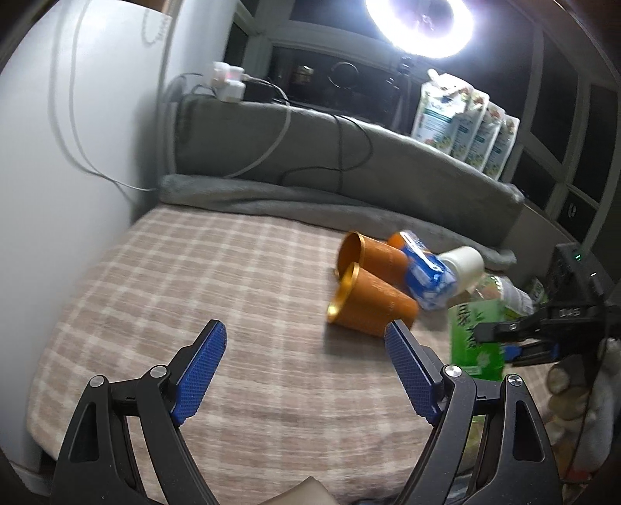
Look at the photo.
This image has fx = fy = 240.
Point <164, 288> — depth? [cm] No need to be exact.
24 centimeters
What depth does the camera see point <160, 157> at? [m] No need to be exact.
0.40 meters
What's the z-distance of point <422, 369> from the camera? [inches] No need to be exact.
3 inches
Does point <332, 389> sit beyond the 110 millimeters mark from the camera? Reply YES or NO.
YES
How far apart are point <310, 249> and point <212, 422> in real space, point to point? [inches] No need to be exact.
11 inches
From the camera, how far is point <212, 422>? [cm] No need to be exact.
15 centimeters
